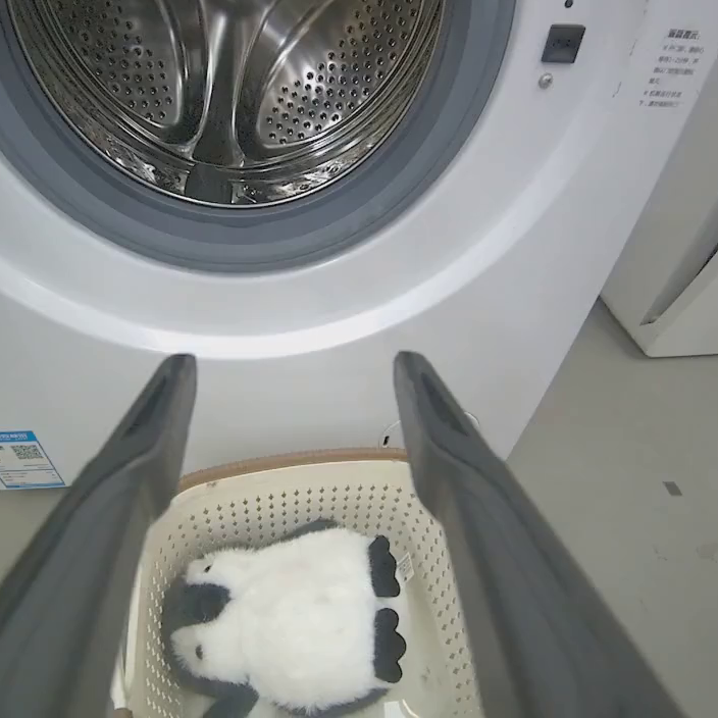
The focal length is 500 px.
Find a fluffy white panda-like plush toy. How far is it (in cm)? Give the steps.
Pixel: (279, 622)
Edges: (173, 665), (385, 601)
Size in pixels = sqrt((385 - 173)**2 + (665 - 601)**2) = 221 px
True size ~ 18.8 cm
Distance = focal length * true size / size in pixels = 500 * 18.8 / 221 = 42.5 cm
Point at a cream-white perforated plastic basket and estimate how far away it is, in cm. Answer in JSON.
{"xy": [243, 502], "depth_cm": 48.7}
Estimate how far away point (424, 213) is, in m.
0.388
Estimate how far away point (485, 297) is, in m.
0.421
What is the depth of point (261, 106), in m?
0.695
